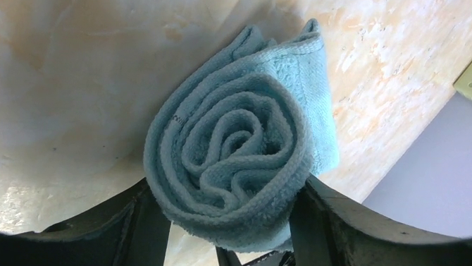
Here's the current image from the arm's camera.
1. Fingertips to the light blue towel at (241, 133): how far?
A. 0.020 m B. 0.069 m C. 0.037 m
C
